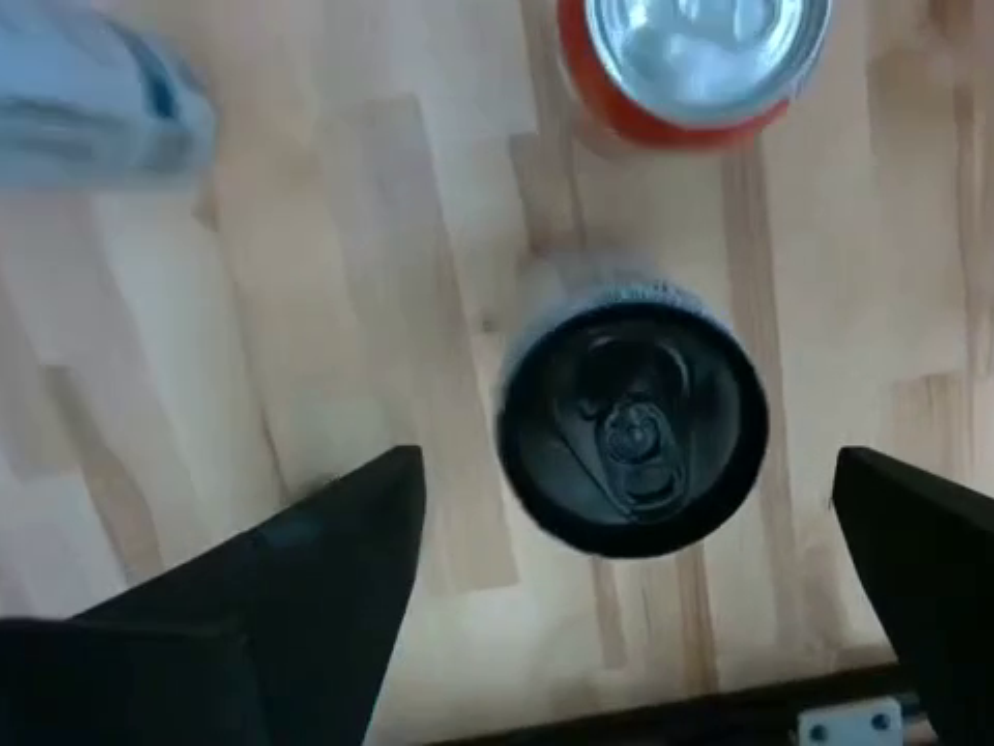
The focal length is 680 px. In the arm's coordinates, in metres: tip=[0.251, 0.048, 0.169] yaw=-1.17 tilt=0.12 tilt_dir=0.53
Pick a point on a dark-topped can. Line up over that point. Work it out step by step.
Dark-topped can: pixel (632, 432)
Spot straight below the gripper: (639, 428)
Error right in the picture ≈ -0.001 m
Error up in the picture ≈ -0.001 m
Picture right, in the arm's axes = (cos(yaw), sin(yaw)) = (cos(-1.17), sin(-1.17)) = (0.390, -0.921)
Picture up, in the arm's axes = (-sin(yaw), cos(yaw)) = (0.921, 0.390)
Move = error right × picture right + error up × picture up = -0.001 × (0.390, -0.921) + (-0.001) × (0.921, 0.390) = (-0.001, 0.001) m
Target = tip + move = (0.251, 0.048) + (-0.001, 0.001) = (0.250, 0.049) m
Length of the move = √((-0.001)² + 0.001²) = 0.001 m
Already lined up (within 0.02 m)? 0.001 < 0.02, so yes
